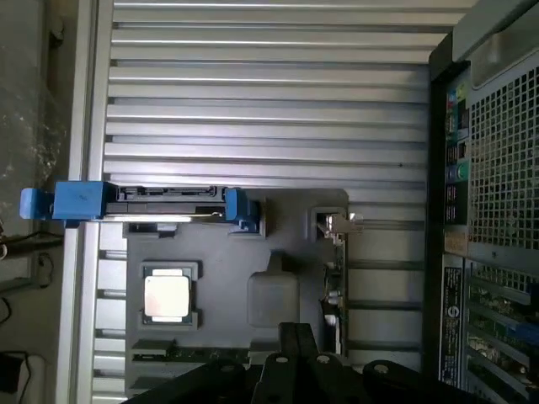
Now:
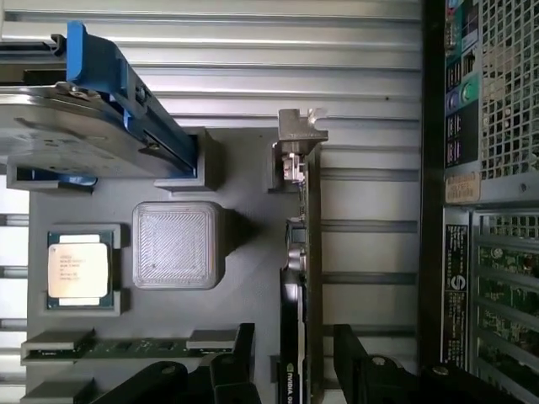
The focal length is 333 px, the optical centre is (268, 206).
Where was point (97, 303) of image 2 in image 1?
[180, 320]
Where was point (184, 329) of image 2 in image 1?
[244, 341]
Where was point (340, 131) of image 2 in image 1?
[362, 191]
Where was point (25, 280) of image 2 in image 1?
[123, 301]
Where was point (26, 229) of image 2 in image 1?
[123, 262]
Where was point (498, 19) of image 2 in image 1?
[481, 128]
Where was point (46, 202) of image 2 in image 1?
[141, 243]
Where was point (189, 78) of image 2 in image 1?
[247, 148]
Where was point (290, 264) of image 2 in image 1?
[330, 300]
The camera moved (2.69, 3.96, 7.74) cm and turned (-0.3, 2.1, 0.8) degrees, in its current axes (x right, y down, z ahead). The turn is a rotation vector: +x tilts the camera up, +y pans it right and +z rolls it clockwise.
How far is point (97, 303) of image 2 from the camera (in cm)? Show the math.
Same point in image 1: (180, 320)
Lens distortion: small
Corrected for the turn = (180, 320) rotated by (0.3, -2.1, -0.8) degrees = (169, 321)
Parallax in x = 169 − 97 = 72 px
Pixels from centre = 169 − 268 = -99 px
Depth = (focal length × move right − pixels from centre × move ahead) ÷ parallax = (333 × 2.69 − (-99) × 7.74) ÷ 72 = (895.77 − (-766.26)) ÷ 72 = 1662.03 ÷ 72 = 23.1 cm
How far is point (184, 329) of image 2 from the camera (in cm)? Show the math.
Same point in image 1: (244, 341)
Lens distortion: small
Corrected for the turn = (244, 341) rotated by (0.3, -2.1, -0.8) degrees = (234, 340)
Parallax in x = 234 − 184 = 50 px
Pixels from centre = 234 − 268 = -34 px
Depth = (focal length × move right − pixels from centre × move ahead) ÷ parallax = (333 × 2.69 − (-34) × 7.74) ÷ 50 = (895.77 − (-263.16)) ÷ 50 = 1158.93 ÷ 50 = 23.2 cm
